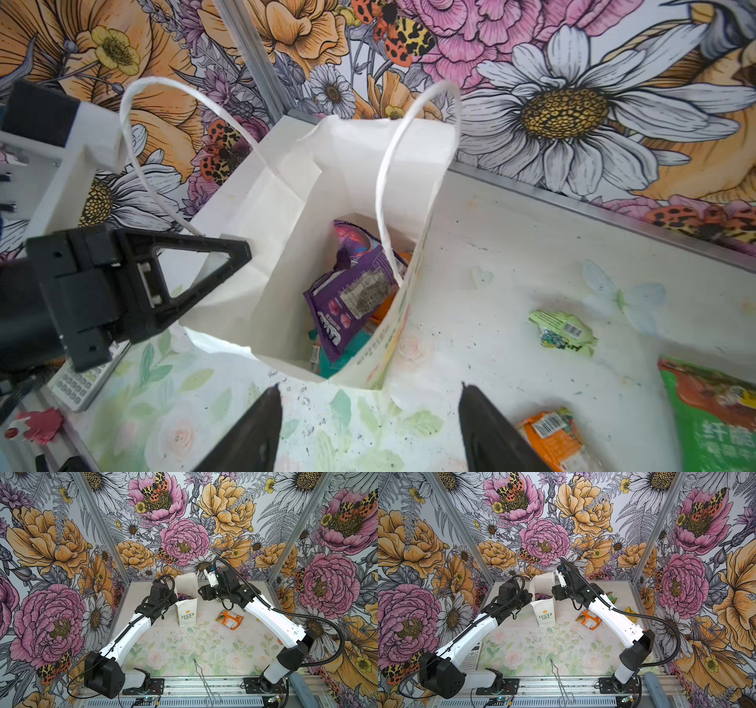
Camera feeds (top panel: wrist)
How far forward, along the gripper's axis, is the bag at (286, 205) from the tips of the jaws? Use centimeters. Approx. 17.3 centimeters
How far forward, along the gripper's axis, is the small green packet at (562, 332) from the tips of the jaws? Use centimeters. Approx. 18.5 centimeters
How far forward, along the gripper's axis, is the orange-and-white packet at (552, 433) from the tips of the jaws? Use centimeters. Approx. 11.6 centimeters
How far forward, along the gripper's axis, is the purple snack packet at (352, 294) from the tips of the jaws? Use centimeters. Approx. 19.8 centimeters
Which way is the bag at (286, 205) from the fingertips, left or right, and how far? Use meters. 0.074 meters left
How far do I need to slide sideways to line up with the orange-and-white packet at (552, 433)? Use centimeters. 21.0 centimeters right
